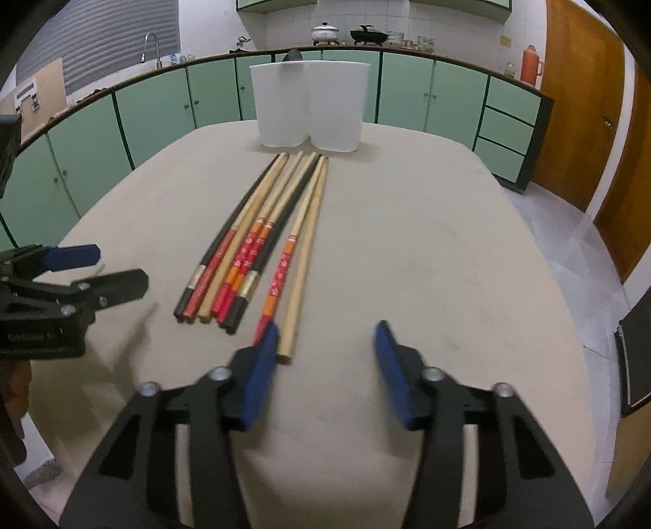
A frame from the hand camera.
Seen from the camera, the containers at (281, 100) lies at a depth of 25.8 centimeters.
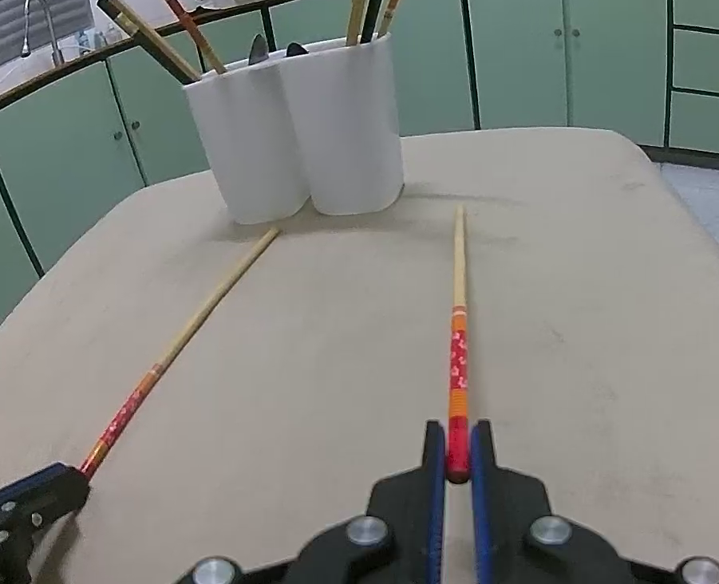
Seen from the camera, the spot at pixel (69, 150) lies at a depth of 132.7 centimeters.
